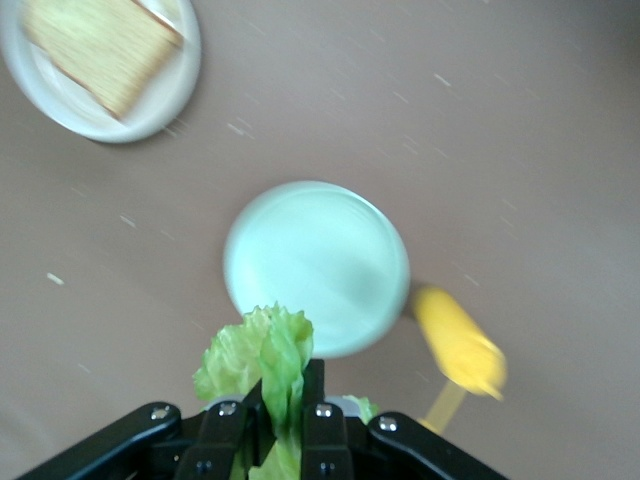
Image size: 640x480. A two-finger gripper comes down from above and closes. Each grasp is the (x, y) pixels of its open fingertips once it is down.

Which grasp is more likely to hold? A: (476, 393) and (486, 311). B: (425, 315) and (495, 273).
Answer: A

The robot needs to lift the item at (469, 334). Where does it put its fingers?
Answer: [[431, 371], [499, 333]]

